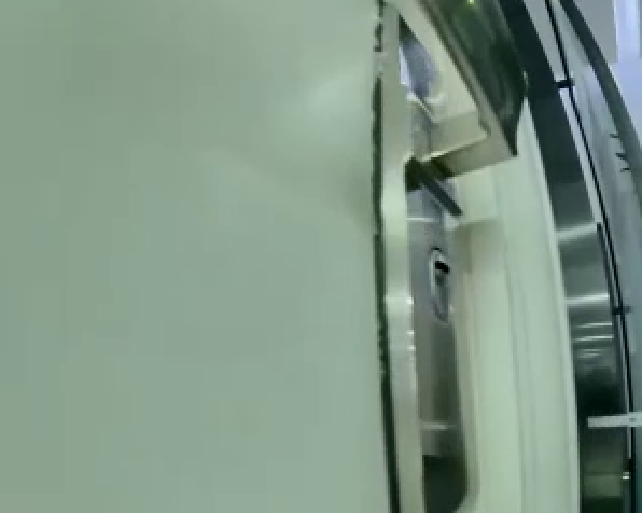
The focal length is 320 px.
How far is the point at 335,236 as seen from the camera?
120mm

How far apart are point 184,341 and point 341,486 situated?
2.52 inches

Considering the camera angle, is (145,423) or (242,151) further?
(242,151)

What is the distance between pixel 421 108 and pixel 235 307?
0.464 ft

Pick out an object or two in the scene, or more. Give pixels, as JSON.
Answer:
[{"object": "key", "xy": [619, 423]}]

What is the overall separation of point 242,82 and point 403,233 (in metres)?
0.081

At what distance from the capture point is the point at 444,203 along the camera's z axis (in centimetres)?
16.8

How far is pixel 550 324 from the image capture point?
0.192 m

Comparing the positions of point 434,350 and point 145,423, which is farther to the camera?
point 434,350

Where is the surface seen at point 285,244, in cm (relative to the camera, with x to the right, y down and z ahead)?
(-1.1, -0.4, 10.4)

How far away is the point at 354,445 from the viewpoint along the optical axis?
0.315ft

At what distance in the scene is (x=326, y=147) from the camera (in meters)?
0.130

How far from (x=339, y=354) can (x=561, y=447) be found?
7.55 inches

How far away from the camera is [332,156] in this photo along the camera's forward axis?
13.1 centimetres

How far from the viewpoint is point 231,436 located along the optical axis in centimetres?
7.3

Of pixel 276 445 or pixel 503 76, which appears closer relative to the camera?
pixel 276 445

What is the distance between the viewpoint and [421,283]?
0.134 metres

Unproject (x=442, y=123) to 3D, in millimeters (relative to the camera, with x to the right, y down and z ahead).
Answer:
(58, -71, 163)
